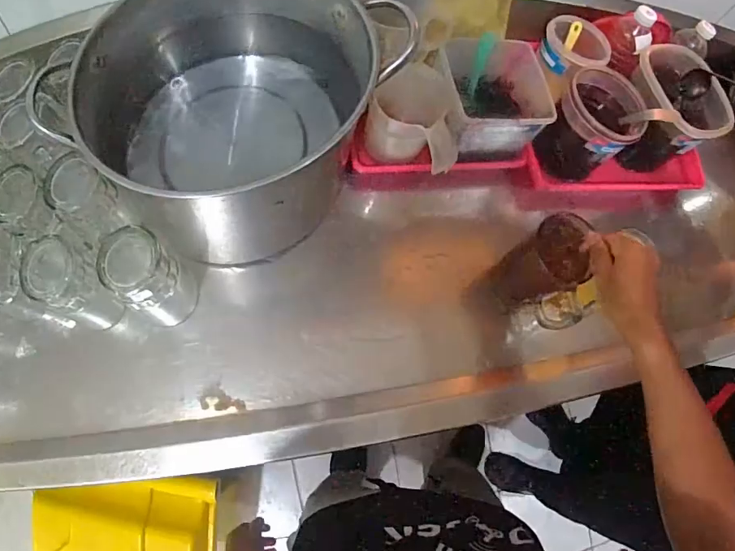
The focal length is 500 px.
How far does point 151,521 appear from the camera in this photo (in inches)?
30.08

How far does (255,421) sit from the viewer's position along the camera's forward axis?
79.1 centimetres

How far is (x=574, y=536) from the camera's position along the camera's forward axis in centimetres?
133.1

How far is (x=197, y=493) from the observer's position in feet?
2.73

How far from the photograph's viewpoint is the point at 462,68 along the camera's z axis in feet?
2.20

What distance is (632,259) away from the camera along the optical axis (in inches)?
18.31

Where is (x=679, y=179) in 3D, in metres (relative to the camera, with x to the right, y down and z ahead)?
(0.557, -0.189, 0.765)

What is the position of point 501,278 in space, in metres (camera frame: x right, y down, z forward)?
(0.182, 0.003, 0.662)

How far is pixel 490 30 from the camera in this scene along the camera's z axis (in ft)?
2.17

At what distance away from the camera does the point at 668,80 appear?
62.8 cm

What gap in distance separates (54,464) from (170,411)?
190 millimetres

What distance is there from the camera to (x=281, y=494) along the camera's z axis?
1.32m

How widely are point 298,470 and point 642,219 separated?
110.1 cm

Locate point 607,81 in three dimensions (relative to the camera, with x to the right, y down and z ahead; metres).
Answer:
(0.348, -0.299, 0.646)
